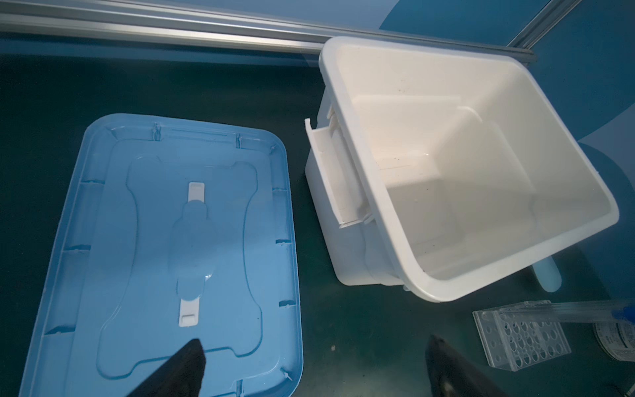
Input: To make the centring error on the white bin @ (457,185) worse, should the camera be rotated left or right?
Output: Left
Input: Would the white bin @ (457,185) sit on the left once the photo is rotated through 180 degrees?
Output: Yes
